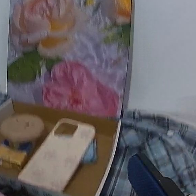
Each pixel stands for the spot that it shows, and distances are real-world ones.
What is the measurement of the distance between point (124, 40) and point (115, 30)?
2.7 cm

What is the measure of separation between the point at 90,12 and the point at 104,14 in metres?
0.031

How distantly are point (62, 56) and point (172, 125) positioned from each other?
0.898ft

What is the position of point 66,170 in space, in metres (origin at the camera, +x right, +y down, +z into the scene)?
(-0.041, 0.106, 0.291)

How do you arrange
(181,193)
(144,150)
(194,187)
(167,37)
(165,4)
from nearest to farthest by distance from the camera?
(181,193) < (194,187) < (144,150) < (165,4) < (167,37)

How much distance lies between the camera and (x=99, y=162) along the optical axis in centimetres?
34.1

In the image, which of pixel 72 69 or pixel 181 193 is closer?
pixel 181 193

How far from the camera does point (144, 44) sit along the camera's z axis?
0.455m

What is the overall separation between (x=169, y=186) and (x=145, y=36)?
1.338 ft

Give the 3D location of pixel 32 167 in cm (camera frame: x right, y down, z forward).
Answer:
(-9.5, 10.6, 29.4)

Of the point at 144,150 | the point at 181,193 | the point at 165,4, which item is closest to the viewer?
the point at 181,193

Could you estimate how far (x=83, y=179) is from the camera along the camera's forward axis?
307mm

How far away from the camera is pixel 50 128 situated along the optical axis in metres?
0.409

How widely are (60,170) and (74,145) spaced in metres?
0.052

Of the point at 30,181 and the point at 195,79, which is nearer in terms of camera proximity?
the point at 30,181

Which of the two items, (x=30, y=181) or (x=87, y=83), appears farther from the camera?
(x=87, y=83)

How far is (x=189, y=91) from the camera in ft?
1.554

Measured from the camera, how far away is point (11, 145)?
32.9 centimetres

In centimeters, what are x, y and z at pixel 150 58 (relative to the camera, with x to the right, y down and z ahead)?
(12.3, -8.7, 46.5)

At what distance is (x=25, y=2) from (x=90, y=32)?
0.585ft

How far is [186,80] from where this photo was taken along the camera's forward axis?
0.466 metres

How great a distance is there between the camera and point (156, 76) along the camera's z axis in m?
0.479

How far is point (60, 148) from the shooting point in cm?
32.3
